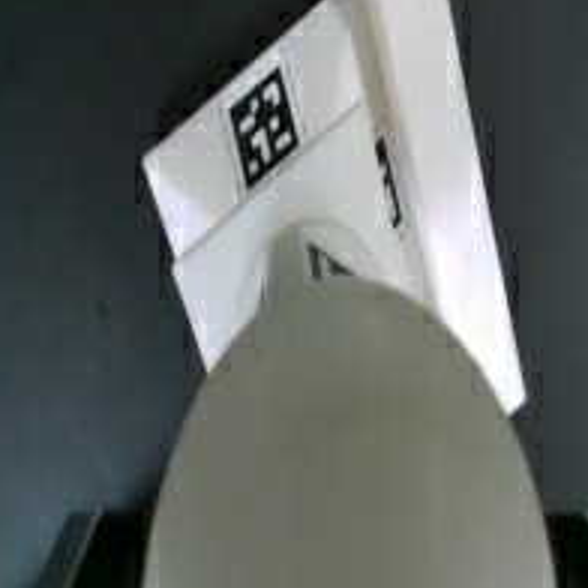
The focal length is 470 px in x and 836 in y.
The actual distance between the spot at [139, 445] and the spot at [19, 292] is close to 6 centimetres.
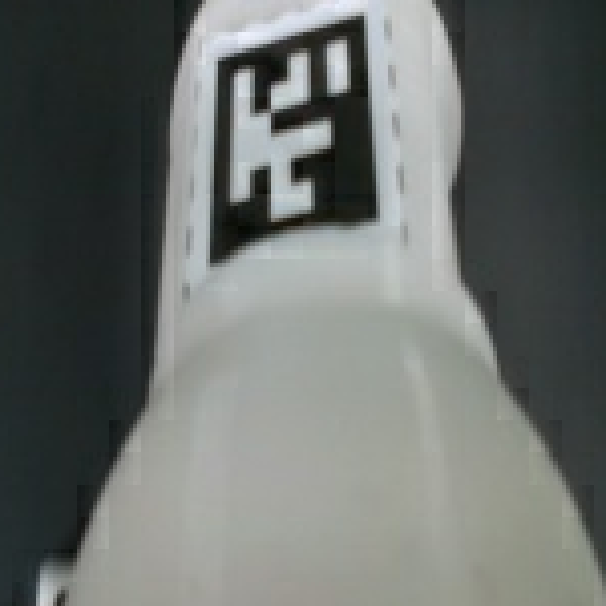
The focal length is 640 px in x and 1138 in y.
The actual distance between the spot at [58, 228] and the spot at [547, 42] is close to 16 centimetres.
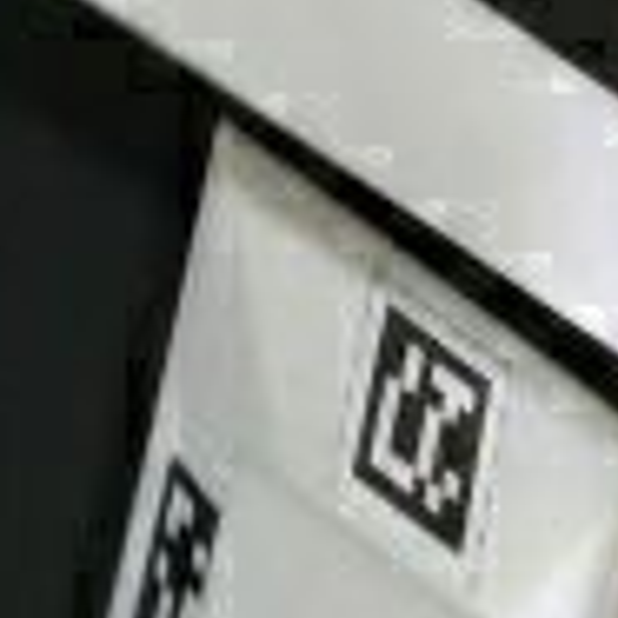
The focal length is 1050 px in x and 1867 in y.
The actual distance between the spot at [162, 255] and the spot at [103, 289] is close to 1 centimetre.
